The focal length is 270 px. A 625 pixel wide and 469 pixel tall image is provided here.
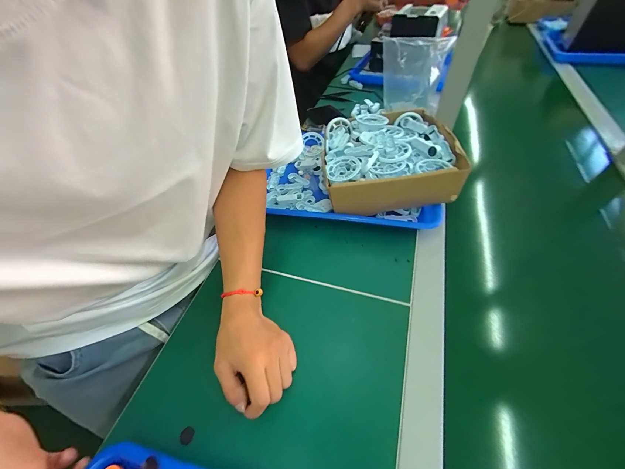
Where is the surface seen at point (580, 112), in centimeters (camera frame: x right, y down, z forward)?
(65.7, -29.8, 65.1)

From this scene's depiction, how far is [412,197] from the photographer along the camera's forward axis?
42.2 cm

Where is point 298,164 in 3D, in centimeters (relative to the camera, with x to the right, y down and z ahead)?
(-2.9, -14.8, 55.8)

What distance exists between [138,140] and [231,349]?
21.8 cm

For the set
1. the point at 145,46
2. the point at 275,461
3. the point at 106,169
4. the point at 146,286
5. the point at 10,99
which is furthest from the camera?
the point at 146,286

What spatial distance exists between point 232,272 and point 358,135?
32.1cm

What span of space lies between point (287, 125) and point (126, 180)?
0.19 meters

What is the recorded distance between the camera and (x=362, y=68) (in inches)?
32.70

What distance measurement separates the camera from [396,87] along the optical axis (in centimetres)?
54.9

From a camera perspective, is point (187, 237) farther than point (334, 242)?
No

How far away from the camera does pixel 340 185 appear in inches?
15.77

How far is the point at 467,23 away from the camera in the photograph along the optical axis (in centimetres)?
42.6

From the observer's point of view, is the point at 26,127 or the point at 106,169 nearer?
the point at 26,127

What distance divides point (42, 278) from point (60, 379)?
262mm

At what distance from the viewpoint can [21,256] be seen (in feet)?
0.62

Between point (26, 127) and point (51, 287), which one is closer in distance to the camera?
point (26, 127)

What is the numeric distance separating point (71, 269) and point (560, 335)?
1343mm

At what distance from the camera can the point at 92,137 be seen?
0.546 ft

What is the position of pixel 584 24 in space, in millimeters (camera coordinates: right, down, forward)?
(757, -584, 739)

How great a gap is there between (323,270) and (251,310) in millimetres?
134

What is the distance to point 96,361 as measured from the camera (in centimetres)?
37.6

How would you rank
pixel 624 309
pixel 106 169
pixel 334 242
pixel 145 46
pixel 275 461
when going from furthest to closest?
pixel 624 309
pixel 334 242
pixel 275 461
pixel 106 169
pixel 145 46

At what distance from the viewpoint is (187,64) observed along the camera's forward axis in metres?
0.18
